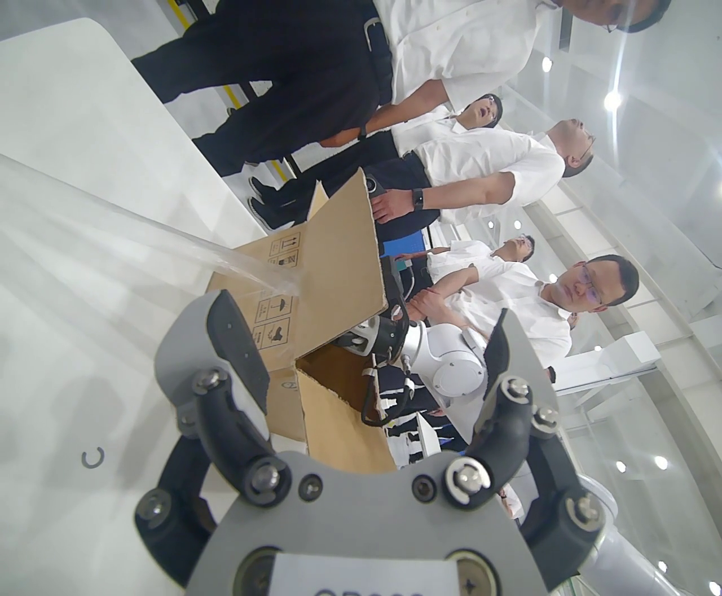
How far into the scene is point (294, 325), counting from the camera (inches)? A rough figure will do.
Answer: 11 inches.
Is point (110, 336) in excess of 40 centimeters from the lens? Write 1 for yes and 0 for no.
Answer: 0
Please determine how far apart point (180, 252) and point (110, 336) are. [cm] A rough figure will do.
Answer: 12 centimeters.
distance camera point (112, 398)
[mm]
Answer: 244 millimeters.
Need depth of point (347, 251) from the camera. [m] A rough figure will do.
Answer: 0.28 meters.
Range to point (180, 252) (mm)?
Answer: 238 millimeters.
